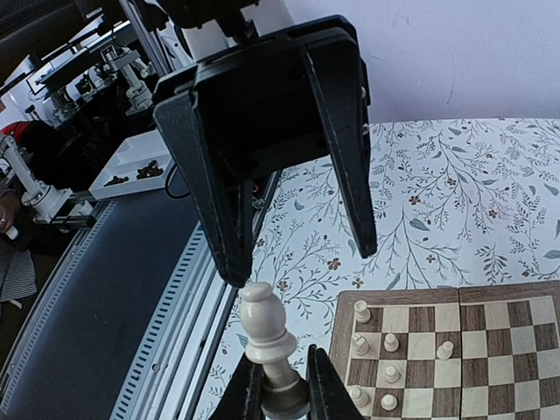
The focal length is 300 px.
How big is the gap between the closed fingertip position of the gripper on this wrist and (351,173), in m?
0.067

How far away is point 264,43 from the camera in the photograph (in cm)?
12.0

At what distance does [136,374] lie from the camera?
0.363 metres

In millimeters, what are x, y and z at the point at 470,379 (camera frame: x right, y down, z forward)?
(187, 169, 220)

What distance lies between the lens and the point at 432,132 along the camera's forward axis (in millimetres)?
525

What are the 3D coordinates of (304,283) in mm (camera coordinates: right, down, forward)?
(31, 103, 396)

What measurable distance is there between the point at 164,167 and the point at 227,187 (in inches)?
26.11

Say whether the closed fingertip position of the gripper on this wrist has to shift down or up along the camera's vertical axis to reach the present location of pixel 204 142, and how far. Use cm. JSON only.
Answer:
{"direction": "up", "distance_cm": 7.7}

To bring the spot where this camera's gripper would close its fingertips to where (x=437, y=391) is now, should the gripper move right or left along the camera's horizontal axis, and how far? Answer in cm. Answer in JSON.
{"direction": "right", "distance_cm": 15.1}

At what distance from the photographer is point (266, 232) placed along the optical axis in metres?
0.485

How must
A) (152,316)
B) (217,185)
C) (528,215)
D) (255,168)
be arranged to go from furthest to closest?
(152,316)
(528,215)
(255,168)
(217,185)

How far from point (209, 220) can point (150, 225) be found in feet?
1.881

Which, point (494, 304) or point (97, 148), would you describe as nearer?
point (494, 304)

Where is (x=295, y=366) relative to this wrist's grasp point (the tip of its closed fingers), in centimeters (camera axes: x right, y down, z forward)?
(1.6, 13.4, 22.5)

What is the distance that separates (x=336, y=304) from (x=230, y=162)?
11.07 inches

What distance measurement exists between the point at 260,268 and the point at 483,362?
0.325 metres

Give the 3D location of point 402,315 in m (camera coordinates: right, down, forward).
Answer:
(0.134, 0.118, 0.296)

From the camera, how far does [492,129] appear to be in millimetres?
478

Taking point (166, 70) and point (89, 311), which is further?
point (166, 70)

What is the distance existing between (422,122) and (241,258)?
583mm

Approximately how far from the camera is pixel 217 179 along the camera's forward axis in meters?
0.105

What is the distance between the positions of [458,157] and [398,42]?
26.6cm

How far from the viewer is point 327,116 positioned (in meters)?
0.098

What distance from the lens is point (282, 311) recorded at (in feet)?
0.243

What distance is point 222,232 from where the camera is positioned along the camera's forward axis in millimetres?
97

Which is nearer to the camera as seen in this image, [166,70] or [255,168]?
[255,168]

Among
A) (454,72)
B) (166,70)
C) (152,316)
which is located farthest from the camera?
(166,70)
